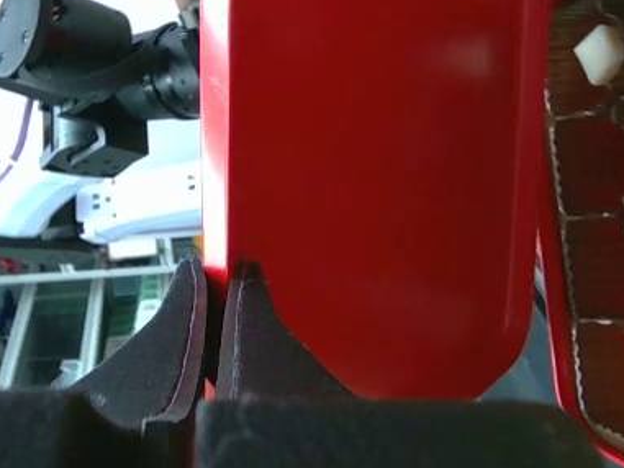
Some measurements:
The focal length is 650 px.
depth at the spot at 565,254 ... 293 mm
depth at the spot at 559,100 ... 288 mm
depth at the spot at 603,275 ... 273 mm
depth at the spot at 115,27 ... 338 mm
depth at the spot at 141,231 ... 611 mm
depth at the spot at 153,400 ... 71 mm
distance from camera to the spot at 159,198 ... 596 mm
